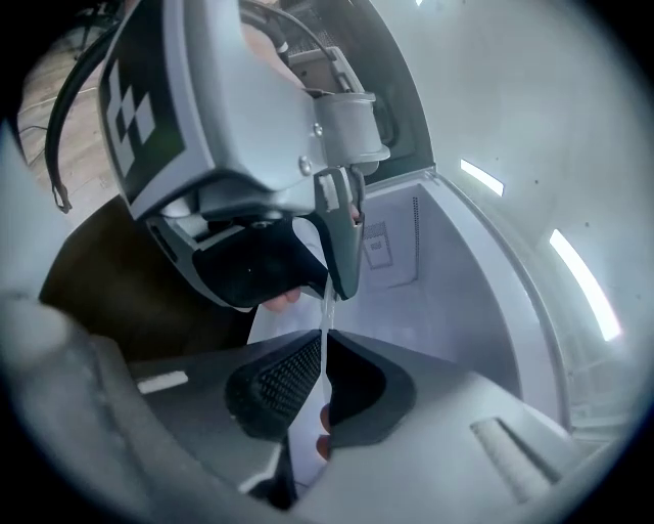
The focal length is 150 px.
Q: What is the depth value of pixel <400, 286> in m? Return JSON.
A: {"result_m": 0.360}
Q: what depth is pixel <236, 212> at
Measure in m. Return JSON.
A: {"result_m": 0.057}
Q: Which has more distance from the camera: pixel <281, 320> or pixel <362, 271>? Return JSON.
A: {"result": "pixel <362, 271>"}
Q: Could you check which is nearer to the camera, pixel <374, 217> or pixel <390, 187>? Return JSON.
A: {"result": "pixel <390, 187>"}
